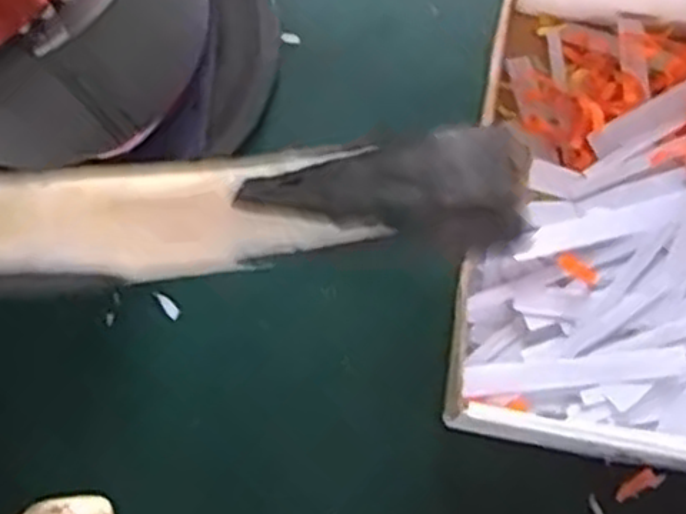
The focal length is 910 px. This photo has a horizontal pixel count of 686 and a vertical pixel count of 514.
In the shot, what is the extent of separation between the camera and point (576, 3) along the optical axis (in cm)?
48.6

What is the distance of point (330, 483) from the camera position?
1.511 ft

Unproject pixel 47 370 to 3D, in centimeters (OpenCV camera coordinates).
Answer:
(-14.6, 5.5, 47.0)

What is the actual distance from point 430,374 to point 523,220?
20.3 centimetres

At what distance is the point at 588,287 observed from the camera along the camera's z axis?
1.456ft

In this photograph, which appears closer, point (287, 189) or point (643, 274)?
point (287, 189)

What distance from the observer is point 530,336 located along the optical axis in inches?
17.53

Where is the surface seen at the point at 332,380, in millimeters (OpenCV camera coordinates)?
(-5, 61, 470)

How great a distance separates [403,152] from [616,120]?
0.757 feet

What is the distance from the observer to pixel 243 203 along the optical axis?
27.4 centimetres

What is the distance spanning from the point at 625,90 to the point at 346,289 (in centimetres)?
18.1

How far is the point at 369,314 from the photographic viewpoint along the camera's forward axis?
1.534 feet

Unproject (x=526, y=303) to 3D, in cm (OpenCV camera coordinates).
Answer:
(9.1, 2.2, 44.7)

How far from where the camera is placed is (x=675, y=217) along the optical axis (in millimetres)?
451

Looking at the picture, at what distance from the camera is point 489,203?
262 millimetres

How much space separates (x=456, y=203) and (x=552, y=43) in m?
0.27

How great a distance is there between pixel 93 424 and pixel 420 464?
162mm

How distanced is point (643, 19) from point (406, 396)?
0.24 meters

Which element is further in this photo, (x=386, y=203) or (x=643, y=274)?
(x=643, y=274)

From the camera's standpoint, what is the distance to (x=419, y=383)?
1.509 feet
